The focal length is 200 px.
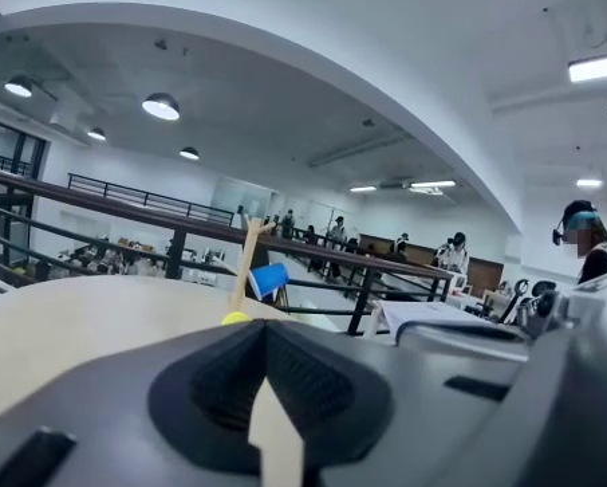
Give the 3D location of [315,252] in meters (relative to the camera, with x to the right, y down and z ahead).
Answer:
(0.072, 0.056, 1.219)

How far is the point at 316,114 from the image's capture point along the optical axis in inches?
142.41

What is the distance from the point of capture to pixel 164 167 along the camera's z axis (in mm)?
4747

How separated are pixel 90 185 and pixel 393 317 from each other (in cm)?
759.2

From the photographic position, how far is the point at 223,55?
2.093 m

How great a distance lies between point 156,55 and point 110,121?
3364 mm

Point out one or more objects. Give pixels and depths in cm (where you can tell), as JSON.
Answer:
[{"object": "tree post", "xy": [247, 264], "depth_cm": 41.3}, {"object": "yellow cup", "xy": [235, 318]}]

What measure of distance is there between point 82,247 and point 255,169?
7.084 m

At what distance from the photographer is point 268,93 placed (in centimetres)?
304.8

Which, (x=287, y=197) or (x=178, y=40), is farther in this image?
(x=287, y=197)

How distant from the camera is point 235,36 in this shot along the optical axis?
0.817 m

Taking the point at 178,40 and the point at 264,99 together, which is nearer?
the point at 178,40

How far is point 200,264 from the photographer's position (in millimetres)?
976

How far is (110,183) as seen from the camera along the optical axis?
4.146 metres

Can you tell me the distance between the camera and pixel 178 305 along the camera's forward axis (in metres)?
0.570

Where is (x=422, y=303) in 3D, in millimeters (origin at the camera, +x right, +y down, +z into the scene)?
(938, 480, 1507)

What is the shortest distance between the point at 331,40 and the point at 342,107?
2629mm

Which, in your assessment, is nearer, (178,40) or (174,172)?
(178,40)
